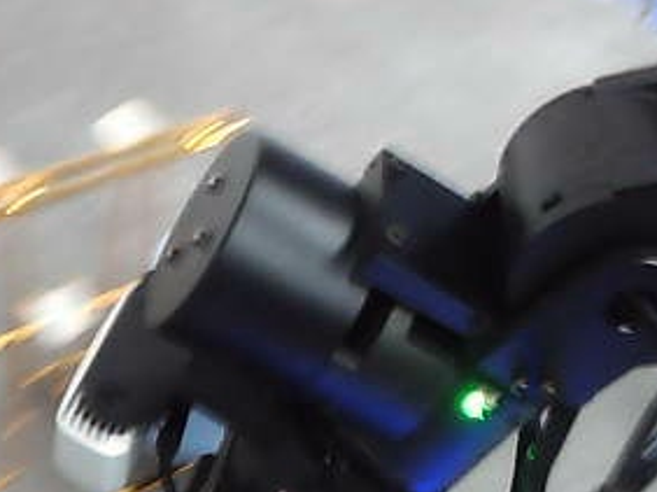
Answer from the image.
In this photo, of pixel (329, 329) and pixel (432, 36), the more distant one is pixel (432, 36).
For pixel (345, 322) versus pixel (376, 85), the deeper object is pixel (376, 85).
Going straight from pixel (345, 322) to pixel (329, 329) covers 0.005 metres.
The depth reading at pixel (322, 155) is 0.778 metres.
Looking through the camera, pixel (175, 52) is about 0.833 metres away.
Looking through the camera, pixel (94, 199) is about 0.703 metres away.
